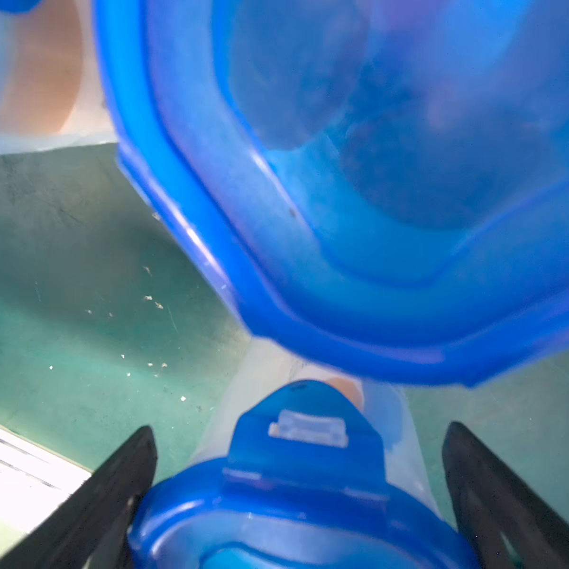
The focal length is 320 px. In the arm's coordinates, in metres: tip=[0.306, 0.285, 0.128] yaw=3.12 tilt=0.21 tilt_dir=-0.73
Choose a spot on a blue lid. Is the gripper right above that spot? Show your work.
Blue lid: at (297, 502)
Spot straight below the gripper: (294, 448)
Error right in the picture ≈ 0.004 m
Error up in the picture ≈ 0.011 m (measured parallel to the ground, though from here the point appears below the landing spot)
Picture right, in the arm's axes = (cos(yaw), sin(yaw)) = (cos(3.12), sin(3.12)) = (-1.000, 0.022)
Picture up, in the arm's axes = (-sin(yaw), cos(yaw)) = (-0.022, -1.000)
Move = error right × picture right + error up × picture up = 0.004 × (-1.000, 0.022) + 0.011 × (-0.022, -1.000) = (-0.004, -0.011) m
Target = tip + move = (0.306, 0.285) + (-0.004, -0.011) = (0.302, 0.274) m
Distance to move = √((-0.004)² + (-0.011)²) = 0.012 m
Lined up (within 0.02 m)? 0.012 < 0.02, so yes
